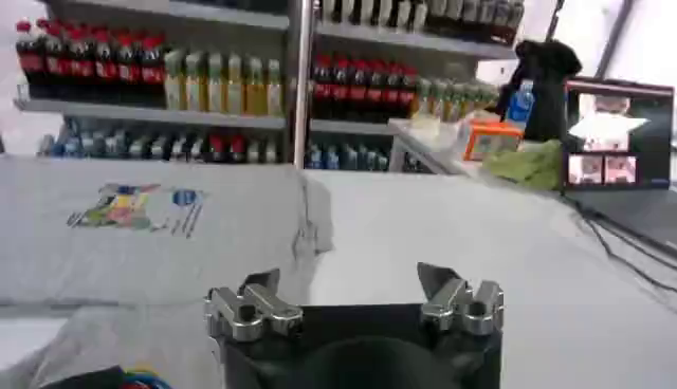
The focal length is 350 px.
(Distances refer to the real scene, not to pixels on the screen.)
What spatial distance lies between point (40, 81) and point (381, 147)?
130.8cm

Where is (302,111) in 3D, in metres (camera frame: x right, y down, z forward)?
(-0.144, -0.316, 1.239)

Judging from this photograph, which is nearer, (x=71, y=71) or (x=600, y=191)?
(x=600, y=191)

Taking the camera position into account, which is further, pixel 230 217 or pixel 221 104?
pixel 221 104

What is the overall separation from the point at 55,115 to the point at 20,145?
0.513 meters

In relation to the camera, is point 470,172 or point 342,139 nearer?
point 470,172

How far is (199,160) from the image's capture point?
136.3 centimetres

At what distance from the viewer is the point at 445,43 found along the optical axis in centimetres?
138.7

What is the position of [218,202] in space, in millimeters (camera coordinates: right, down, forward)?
(-182, 2, 512)

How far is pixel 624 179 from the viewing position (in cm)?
77.5

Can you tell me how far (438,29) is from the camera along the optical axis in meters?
1.412

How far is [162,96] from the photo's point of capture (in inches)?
50.52

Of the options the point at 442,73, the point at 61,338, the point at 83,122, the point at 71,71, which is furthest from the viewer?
the point at 442,73

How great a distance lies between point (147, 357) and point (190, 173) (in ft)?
1.250

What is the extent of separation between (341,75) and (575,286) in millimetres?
1154

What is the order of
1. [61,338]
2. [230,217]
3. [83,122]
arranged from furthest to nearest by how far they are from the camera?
[83,122]
[230,217]
[61,338]

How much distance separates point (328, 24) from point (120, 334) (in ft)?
4.043

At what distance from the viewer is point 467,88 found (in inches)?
59.00

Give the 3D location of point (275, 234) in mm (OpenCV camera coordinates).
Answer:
(-87, 43, 453)

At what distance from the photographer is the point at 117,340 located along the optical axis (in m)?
0.276

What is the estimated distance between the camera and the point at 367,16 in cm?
131.9

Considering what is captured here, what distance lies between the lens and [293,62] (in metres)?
1.219

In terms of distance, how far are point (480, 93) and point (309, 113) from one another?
0.778 meters
